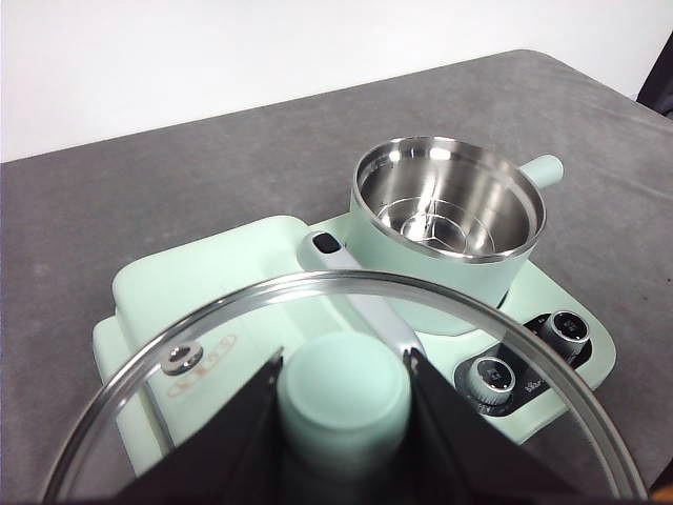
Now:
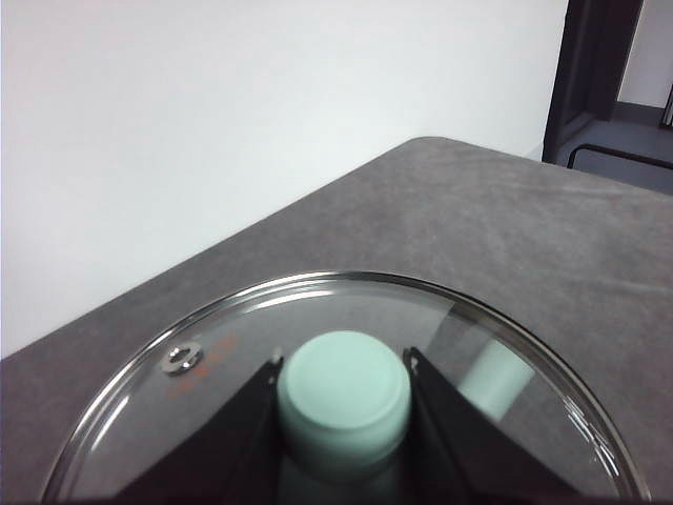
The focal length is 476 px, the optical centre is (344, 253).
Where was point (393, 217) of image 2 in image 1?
[486, 103]
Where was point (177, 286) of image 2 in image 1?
[317, 107]
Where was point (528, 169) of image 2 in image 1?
[609, 97]
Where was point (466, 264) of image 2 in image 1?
[532, 147]
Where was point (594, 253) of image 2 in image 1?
[634, 165]
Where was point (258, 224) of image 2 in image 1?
[379, 82]
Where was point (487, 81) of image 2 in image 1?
[602, 16]
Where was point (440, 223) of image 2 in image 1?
[521, 116]
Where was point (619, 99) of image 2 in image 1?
out of view
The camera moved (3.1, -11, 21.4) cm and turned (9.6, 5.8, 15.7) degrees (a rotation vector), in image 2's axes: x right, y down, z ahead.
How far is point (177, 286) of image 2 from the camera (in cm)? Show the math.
Match in image 1: (317, 107)
Lens distortion: small
Corrected for the turn = (317, 107) rotated by (-9.6, -5.8, -15.7) degrees = (243, 207)
Shift in y = 207 - 286 = -79 px
Pixels from centre = 207 - 253 = -46 px
Depth = (focal length * move down - pixels from centre * move ahead) / shift = (476 * (-11) - (-46) * 21.4) / (-79) = (-5236 - (-984.4)) / (-79) = -4251.6 / (-79) = 53.8 cm
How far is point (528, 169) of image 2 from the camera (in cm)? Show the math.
Match in image 1: (609, 97)
Lens distortion: small
Corrected for the turn = (609, 97) rotated by (-9.6, -5.8, -15.7) degrees = (503, 133)
Shift in y = 133 - 169 = -36 px
Pixels from centre = 133 - 253 = -120 px
Depth = (focal length * move down - pixels from centre * move ahead) / shift = (476 * (-11) - (-120) * 21.4) / (-36) = (-5236 - (-2568)) / (-36) = -2668 / (-36) = 74.1 cm
